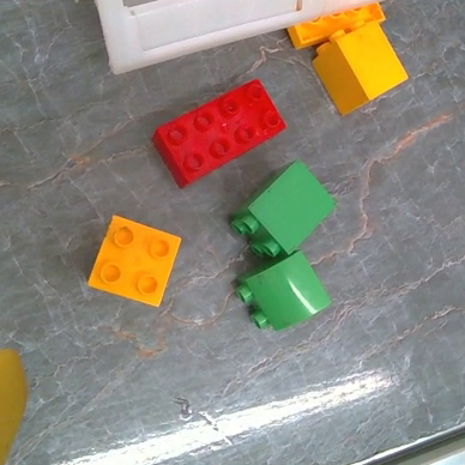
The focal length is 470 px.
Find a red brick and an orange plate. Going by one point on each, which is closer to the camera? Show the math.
Red brick: at (219, 133), depth ≈ 24.4 cm
Orange plate: at (134, 259), depth ≈ 20.2 cm
Depths: 20.2 < 24.4
Answer: orange plate
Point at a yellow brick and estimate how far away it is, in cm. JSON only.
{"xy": [358, 66], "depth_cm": 26.1}
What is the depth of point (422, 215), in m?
0.30
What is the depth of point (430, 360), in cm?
28.5
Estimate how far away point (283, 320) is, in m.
0.24
